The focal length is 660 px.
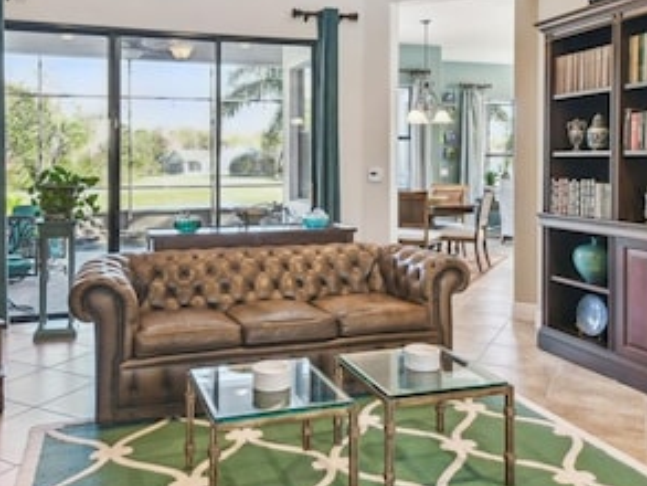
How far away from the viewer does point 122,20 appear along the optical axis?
5418 mm

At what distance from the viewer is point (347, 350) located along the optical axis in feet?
12.5

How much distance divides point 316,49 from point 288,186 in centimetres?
134

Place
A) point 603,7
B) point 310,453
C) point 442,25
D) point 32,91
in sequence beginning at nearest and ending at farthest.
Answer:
point 310,453 < point 603,7 < point 32,91 < point 442,25

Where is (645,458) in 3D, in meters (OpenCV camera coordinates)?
(1.45, 0.96, 3.16)

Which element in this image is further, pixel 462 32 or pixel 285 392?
pixel 462 32

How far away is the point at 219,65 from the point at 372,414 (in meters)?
3.64

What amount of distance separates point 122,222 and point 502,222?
7.36m

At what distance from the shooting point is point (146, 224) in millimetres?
5948

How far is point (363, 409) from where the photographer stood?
360 centimetres

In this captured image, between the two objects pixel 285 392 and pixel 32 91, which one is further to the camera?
pixel 32 91

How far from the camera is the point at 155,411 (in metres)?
3.47

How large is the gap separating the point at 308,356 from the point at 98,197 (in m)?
2.85

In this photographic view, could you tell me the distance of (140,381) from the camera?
339 cm

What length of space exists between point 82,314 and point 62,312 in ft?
8.82

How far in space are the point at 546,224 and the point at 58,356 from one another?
3595 mm

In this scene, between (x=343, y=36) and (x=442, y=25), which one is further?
(x=442, y=25)

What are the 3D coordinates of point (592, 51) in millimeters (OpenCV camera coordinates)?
(1785, -1283, 4356)

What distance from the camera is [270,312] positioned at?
3748mm

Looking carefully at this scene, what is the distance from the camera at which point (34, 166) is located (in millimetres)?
5468

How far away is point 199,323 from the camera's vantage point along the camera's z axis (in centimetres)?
352

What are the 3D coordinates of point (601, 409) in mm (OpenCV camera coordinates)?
(1505, 888, 3769)

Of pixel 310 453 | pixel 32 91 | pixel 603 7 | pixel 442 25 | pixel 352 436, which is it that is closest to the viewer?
pixel 352 436
